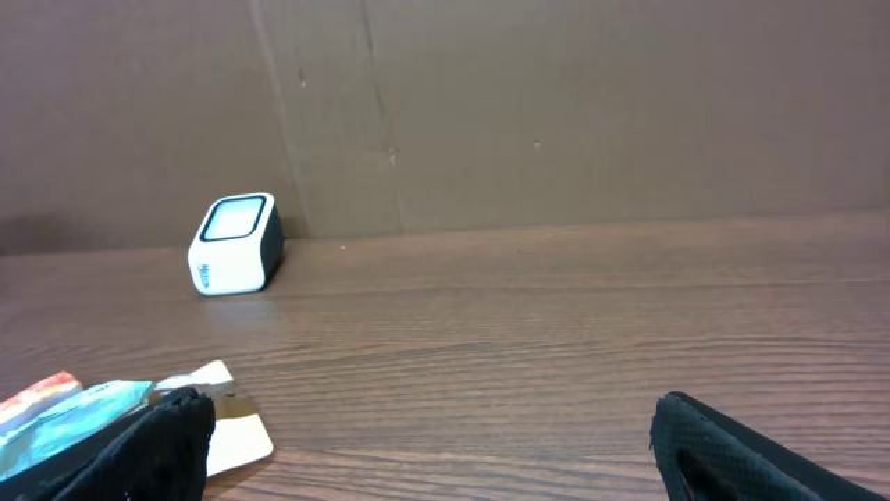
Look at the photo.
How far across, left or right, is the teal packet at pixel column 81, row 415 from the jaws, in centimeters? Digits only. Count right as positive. -25
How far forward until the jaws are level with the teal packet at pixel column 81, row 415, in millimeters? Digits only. 162
